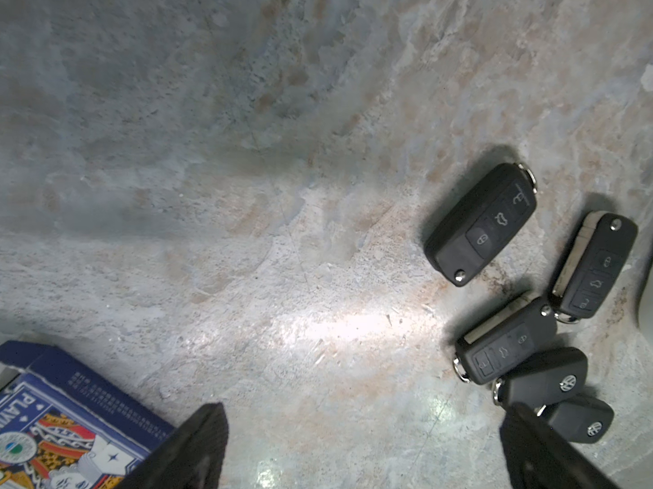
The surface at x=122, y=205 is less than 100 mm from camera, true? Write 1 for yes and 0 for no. 0
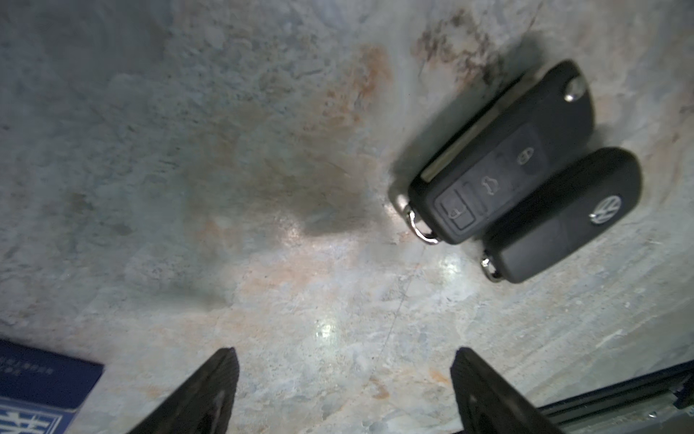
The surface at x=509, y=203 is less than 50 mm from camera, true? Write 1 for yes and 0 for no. 0
